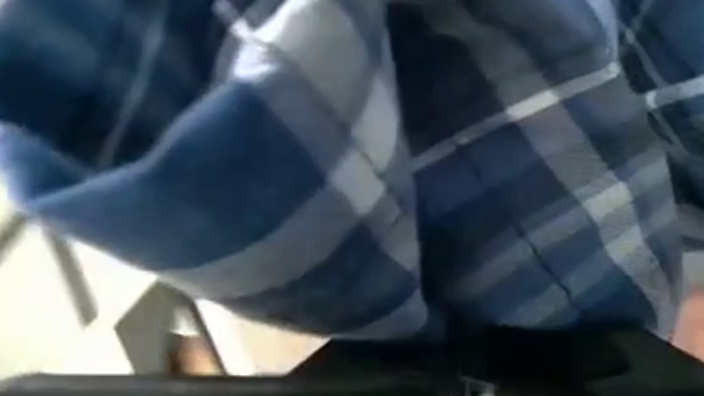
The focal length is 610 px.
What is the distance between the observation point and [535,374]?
0.070m

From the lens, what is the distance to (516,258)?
0.255 feet

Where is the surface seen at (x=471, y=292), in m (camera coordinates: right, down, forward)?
(0.016, 0.013, 0.080)

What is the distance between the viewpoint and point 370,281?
70 mm

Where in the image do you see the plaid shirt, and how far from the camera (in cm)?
[525,288], 7.6 cm

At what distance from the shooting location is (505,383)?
3.26 inches

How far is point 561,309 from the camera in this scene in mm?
73

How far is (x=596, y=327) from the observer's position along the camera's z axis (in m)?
0.070

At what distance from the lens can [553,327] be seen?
70 mm

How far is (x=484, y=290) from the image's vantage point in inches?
3.14
